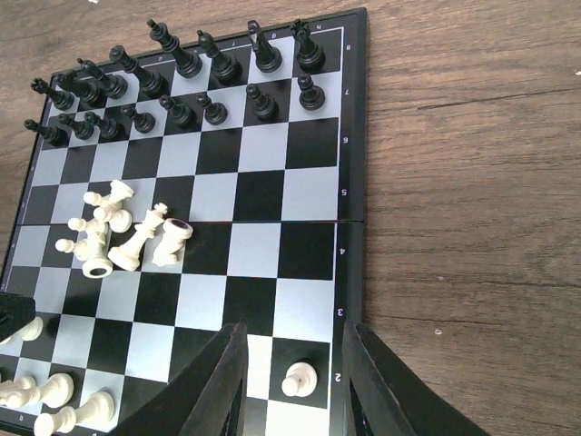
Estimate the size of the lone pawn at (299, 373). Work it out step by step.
True size ≈ 1.6 cm
Edge pixels: (299, 361), (299, 395)
Size in pixels = 395 − 361 = 34 px
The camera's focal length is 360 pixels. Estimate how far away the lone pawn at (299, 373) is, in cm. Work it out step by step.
Depth = focal length × true size / size in pixels = 360 × 1.6 / 34 = 16.9 cm
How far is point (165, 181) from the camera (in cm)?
24.1
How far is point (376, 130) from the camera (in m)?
0.22
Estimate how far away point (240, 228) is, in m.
0.21
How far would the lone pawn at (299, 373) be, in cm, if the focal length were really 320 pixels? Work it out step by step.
Depth = focal length × true size / size in pixels = 320 × 1.6 / 34 = 15.1 cm
